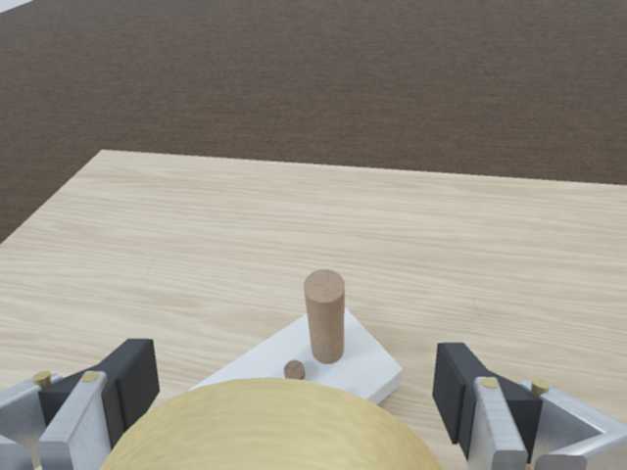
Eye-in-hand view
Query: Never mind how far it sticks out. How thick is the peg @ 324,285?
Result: 0.8 inches
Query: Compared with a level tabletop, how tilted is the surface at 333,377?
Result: 0°
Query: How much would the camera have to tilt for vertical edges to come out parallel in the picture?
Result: 45°
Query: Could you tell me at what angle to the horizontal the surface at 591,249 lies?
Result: 0°
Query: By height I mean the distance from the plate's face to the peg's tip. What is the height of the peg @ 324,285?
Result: 2.6 inches
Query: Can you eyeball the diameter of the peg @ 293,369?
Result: 0.5 inches
